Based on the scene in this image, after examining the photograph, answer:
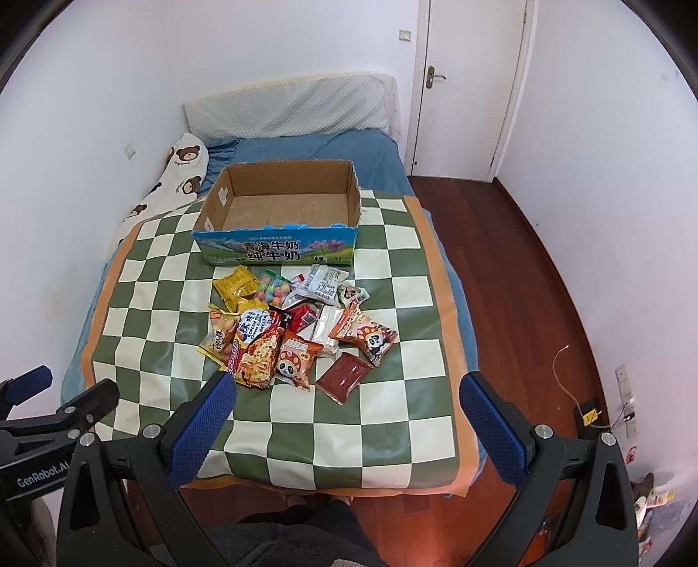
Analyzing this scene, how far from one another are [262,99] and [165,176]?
2.661 ft

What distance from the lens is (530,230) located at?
1.705 m

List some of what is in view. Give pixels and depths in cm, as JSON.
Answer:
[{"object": "blue sheet", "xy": [314, 148], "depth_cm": 144.8}, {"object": "dark red packet", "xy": [345, 376], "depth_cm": 42.7}, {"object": "box", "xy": [284, 205], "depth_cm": 59.4}, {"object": "white door", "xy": [471, 83], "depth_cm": 131.1}, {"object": "white headboard cushion", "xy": [288, 109], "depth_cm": 145.7}]

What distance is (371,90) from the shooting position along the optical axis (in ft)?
4.537

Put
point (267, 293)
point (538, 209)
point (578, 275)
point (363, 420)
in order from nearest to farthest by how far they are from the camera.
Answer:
point (363, 420) → point (267, 293) → point (578, 275) → point (538, 209)

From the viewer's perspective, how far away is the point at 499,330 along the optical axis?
128.5 centimetres

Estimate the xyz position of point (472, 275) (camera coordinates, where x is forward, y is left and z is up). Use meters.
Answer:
(1.484, -0.746, 0.124)

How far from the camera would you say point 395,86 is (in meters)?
1.367

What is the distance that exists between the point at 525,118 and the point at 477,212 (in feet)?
3.088

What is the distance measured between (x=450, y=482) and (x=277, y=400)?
1.057ft

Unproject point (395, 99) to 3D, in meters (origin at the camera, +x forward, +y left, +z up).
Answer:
(1.448, -0.330, 1.331)

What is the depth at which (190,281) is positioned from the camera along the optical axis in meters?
0.496

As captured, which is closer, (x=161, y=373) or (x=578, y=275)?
(x=161, y=373)

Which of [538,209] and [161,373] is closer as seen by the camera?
[161,373]

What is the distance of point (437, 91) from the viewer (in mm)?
1410

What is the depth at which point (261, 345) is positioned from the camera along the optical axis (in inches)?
16.92

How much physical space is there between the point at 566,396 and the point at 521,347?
0.424 m

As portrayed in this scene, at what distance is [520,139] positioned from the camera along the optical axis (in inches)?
61.52
